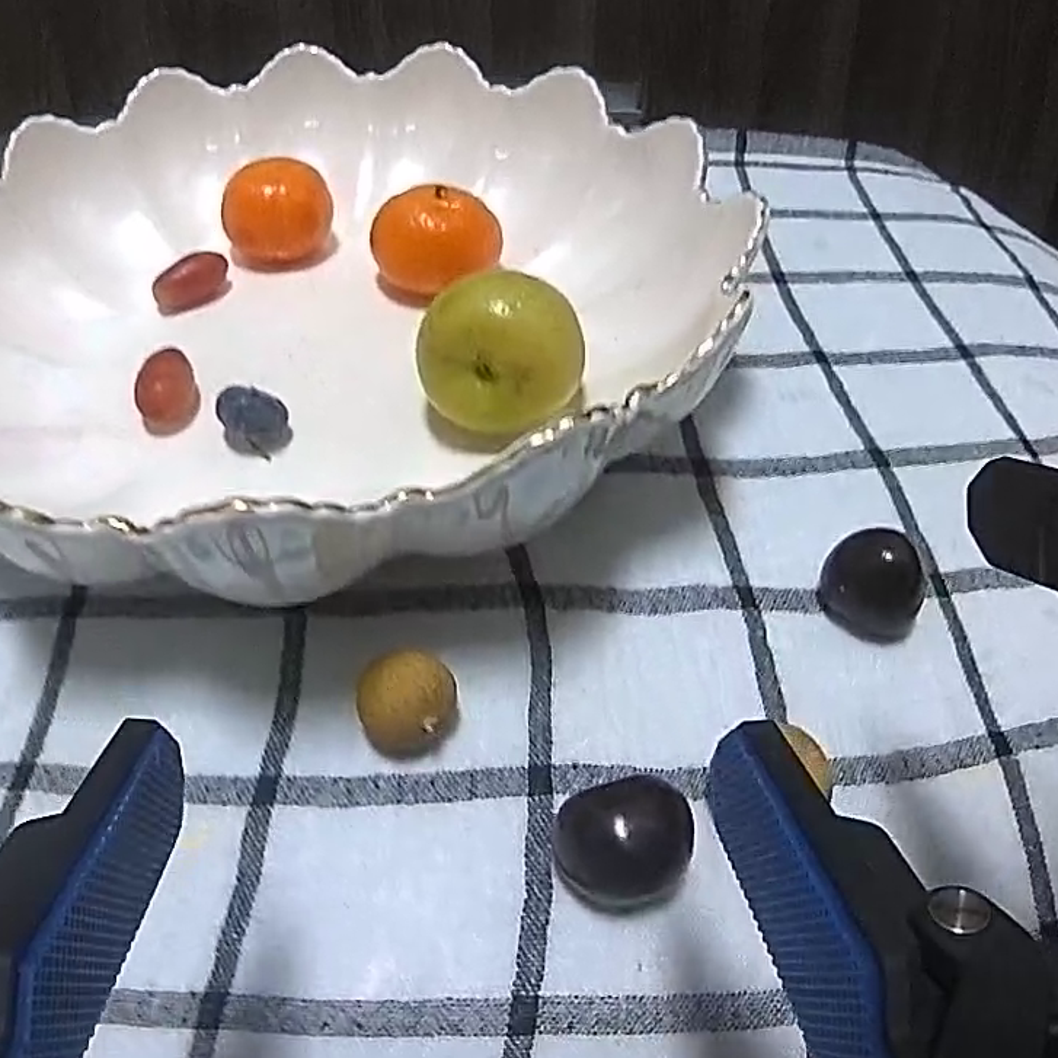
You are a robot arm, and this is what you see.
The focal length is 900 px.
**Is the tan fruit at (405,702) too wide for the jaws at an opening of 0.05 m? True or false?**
False

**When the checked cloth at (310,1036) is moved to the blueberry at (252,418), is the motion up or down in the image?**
Up

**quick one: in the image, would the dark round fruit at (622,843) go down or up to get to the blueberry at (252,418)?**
Up

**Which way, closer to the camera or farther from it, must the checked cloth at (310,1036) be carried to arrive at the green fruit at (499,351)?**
Farther

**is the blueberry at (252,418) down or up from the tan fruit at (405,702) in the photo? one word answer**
Up

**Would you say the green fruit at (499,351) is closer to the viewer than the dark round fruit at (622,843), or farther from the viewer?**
Farther

